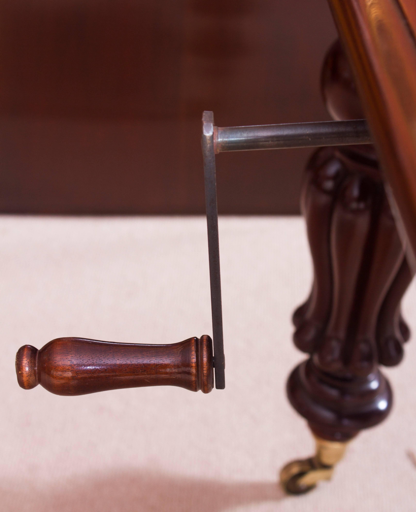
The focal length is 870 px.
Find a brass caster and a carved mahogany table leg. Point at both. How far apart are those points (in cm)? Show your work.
Brass caster: pixel (312, 467), depth ~ 104.3 cm
Carved mahogany table leg: pixel (345, 293), depth ~ 85.9 cm
Difference in the image plane ~ 21.7 cm
Depth difference = 104.3 - 85.9 = 18.4 cm
Distance = sqrt(difference in the image plane**2 + depth difference**2) = sqrt(21.7**2 + 18.4**2) = 28.5 cm
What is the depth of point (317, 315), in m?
0.915
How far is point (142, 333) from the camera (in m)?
1.291
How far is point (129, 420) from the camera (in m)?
1.152
